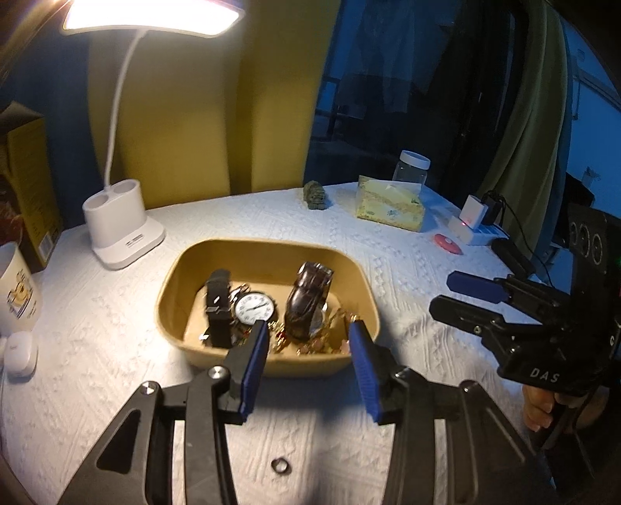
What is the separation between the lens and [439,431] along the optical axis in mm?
148

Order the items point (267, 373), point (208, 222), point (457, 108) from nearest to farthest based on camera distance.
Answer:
point (267, 373)
point (208, 222)
point (457, 108)

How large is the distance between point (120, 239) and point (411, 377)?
0.347 m

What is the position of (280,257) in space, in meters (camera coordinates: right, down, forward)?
(-0.027, -0.007, 0.231)

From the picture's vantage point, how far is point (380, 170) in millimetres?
971

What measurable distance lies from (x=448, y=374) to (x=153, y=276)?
0.339 m

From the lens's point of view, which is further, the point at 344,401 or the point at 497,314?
the point at 344,401

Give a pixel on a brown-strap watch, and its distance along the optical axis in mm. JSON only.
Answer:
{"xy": [307, 297], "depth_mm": 167}

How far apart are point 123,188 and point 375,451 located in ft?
1.349

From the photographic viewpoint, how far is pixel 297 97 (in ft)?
1.017

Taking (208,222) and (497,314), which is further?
(208,222)

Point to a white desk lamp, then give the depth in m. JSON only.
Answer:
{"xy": [120, 229], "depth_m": 0.245}

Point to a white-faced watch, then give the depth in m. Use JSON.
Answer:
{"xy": [254, 309], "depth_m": 0.217}

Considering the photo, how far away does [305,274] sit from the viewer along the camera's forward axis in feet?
0.581

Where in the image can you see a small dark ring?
[280,464]

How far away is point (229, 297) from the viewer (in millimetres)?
147

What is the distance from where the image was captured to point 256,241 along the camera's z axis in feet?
0.717

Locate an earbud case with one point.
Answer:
(19, 352)

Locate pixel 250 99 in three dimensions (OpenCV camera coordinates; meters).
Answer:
(-0.089, -0.263, 0.304)

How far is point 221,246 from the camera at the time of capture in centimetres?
21.6

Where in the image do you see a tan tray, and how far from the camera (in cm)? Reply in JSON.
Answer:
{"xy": [171, 288], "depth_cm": 17.0}

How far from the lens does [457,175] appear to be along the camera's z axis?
889mm

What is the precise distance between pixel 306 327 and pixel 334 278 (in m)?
0.077
